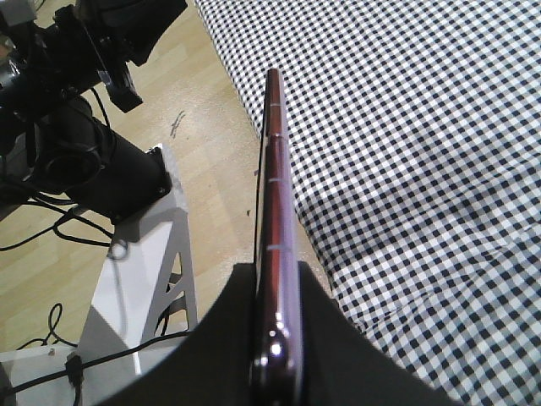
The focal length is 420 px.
point x=168, y=167 range from camera: 56.5 cm
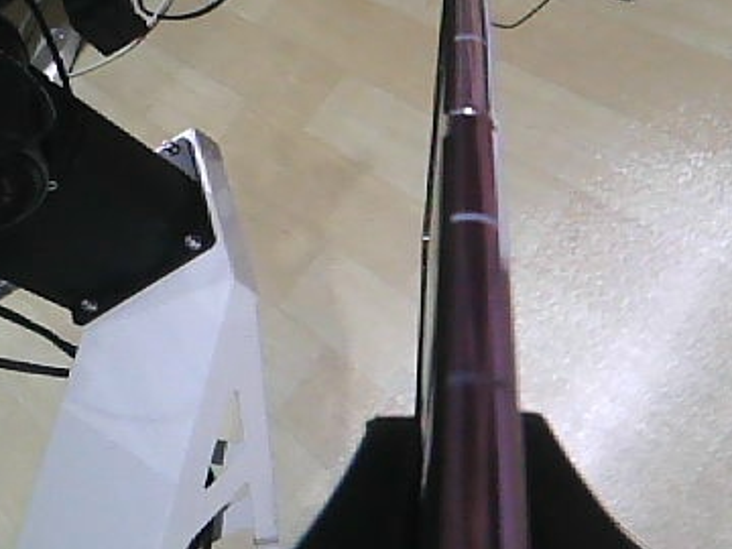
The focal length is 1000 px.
the phone at x=466, y=253 range from camera: 11.6 cm
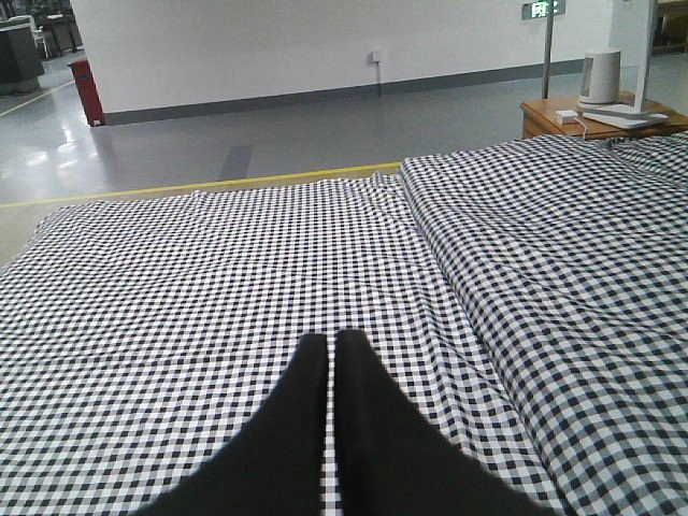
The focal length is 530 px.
point x=239, y=297 range from camera: 99.5 cm
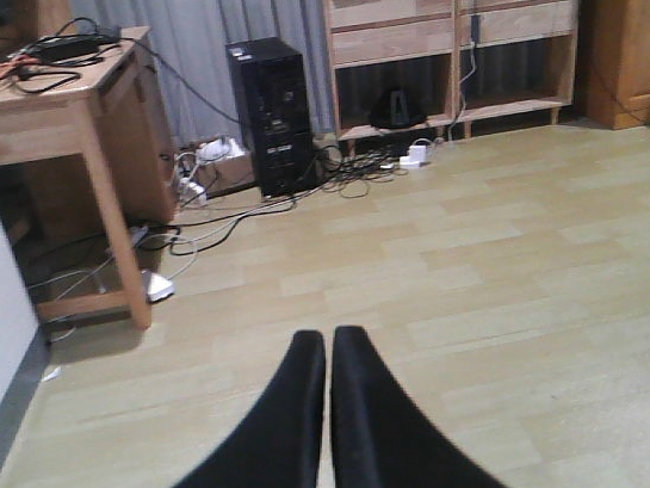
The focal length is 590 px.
the distant shelf at x=450, y=45 range from camera: 269.7 cm
